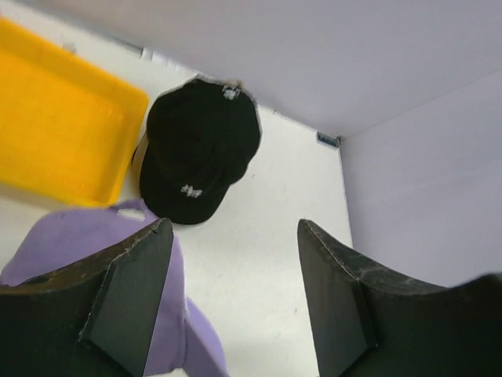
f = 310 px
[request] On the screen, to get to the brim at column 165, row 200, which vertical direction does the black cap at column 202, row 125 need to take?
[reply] down
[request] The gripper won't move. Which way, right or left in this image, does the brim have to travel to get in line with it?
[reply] right
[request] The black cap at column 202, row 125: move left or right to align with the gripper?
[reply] right
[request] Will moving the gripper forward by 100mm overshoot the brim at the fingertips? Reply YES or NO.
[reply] NO
